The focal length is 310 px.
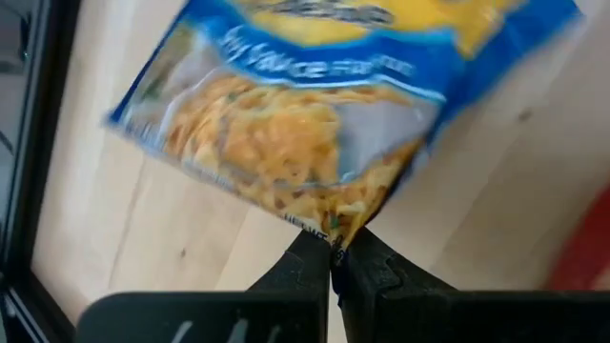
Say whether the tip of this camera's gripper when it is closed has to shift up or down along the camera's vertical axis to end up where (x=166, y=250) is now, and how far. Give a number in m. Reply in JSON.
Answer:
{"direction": "down", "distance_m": 0.032}

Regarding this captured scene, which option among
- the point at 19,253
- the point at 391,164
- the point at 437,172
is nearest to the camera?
the point at 391,164

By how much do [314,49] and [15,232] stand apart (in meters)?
0.34

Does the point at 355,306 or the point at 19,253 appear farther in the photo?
the point at 19,253

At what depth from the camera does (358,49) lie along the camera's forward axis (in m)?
0.10

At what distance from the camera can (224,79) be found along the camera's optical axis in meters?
0.12

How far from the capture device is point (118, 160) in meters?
0.23

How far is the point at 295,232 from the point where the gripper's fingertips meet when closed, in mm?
53

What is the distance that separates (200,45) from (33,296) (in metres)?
0.31

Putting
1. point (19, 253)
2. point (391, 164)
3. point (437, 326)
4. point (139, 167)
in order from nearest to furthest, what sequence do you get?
point (437, 326) < point (391, 164) < point (139, 167) < point (19, 253)

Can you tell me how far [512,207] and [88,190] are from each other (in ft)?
0.94

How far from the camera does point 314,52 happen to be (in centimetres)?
10.7

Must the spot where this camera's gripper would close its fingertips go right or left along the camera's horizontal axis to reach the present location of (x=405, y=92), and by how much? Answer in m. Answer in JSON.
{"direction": "right", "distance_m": 0.020}

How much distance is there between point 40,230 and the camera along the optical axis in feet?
0.95

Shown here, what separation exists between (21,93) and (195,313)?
1.031 feet

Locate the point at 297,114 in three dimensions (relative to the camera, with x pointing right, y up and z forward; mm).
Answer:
(-3, 19, 99)

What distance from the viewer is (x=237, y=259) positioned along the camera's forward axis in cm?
17.8

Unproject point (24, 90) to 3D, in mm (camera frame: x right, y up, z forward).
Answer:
(-227, 67, 245)

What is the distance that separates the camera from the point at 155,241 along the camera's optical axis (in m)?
0.21

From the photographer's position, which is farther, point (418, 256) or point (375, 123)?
point (418, 256)

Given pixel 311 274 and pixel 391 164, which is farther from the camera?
pixel 391 164

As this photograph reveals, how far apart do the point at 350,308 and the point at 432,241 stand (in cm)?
6.1

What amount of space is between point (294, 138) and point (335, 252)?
0.04m

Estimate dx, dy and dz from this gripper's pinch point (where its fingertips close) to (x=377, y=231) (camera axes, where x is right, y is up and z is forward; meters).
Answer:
(0.022, -0.006, 0.030)

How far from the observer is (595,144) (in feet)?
0.34

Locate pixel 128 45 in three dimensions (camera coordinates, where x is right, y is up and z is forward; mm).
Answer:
(-124, 90, 212)

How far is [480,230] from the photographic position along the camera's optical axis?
0.12m
